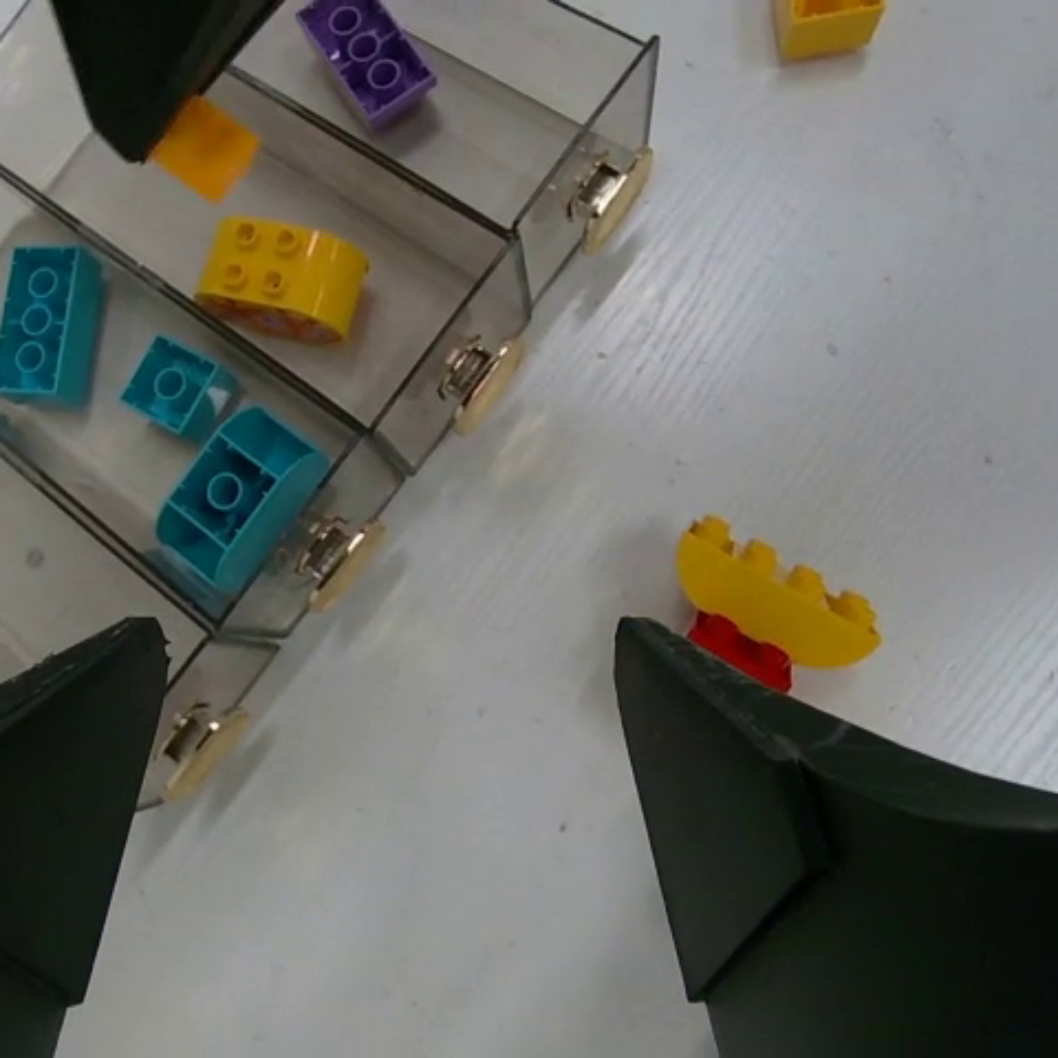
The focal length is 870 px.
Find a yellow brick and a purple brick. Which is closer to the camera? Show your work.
Yellow brick: pixel (285, 278), depth ≈ 30.9 cm
Purple brick: pixel (369, 49), depth ≈ 35.0 cm
Depths: 30.9 < 35.0
Closer: yellow brick
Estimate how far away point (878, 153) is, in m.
0.32
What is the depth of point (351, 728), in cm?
32.3
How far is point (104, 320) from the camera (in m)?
0.37
